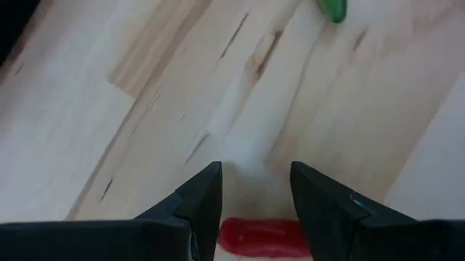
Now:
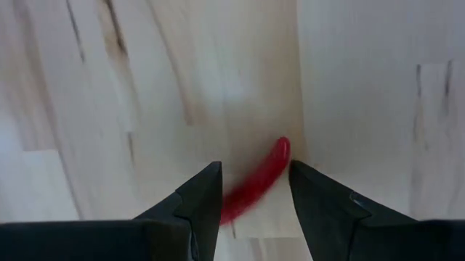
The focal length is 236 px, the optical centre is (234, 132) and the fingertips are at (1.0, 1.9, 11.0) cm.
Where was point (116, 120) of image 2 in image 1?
[205, 119]
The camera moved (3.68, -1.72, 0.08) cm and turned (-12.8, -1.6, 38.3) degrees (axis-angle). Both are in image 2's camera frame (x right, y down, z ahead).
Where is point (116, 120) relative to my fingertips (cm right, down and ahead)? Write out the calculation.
Same point in image 1: (205, 119)
Lens distortion: small
With the camera's turn undone = (205, 119) rotated by (12.8, 1.6, -38.3) degrees = (191, 88)
Shift in x = 191 - 116 = 75 px
Pixels from centre = 191 - 234 = -43 px
Depth = (focal length × move right - pixels from centre × move ahead) / shift = (236 × 3.68 - (-43) × 0.08) / 75 = (868.48 - (-3.44)) / 75 = 871.92 / 75 = 11.6 cm
Right of the camera = (x - centre x) × depth / focal length = (116 - 234) × 11.6 / 236 = -5.8 cm
Down from the camera = (y - centre y) × depth / focal length = (120 - 132) × 11.6 / 236 = -0.6 cm
Offset = (right, down, depth) - fingertips = (-5.8, -0.6, 11.6) - (1.0, 1.9, 11.0) = (-6.8, -2.5, 0.6) cm
Is that point where the fingertips would close? no
